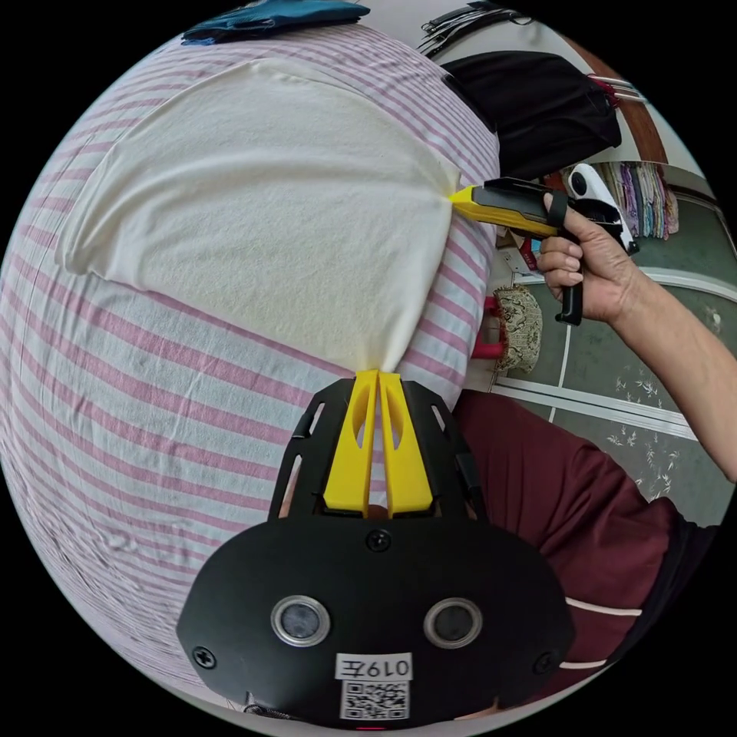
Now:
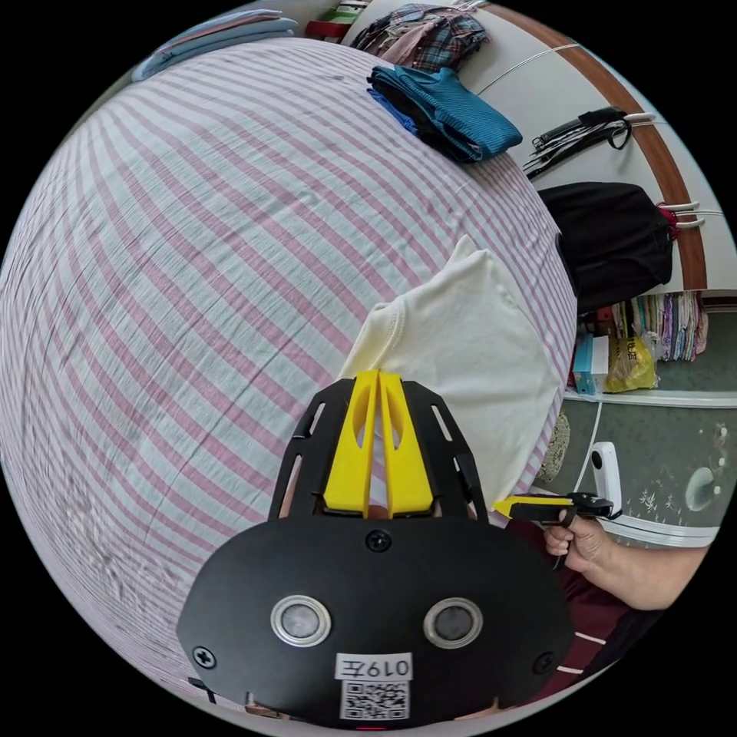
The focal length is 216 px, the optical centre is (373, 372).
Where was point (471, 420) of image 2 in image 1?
[232, 205]
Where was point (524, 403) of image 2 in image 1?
[378, 183]
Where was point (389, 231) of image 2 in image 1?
out of view
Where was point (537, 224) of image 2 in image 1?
[399, 58]
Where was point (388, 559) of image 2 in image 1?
on the gripper
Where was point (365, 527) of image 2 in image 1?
on the gripper
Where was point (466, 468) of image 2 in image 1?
on the gripper
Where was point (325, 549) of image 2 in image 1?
on the gripper
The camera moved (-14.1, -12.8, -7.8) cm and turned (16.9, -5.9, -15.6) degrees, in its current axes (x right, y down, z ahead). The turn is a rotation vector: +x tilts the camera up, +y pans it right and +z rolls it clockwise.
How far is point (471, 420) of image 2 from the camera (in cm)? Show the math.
Match in image 1: (232, 205)
Lens distortion: too large to triangulate
Estimated depth: about 19.5 cm
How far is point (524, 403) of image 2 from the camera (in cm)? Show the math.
Match in image 1: (378, 183)
Lens distortion: too large to triangulate
Estimated depth: about 23.2 cm
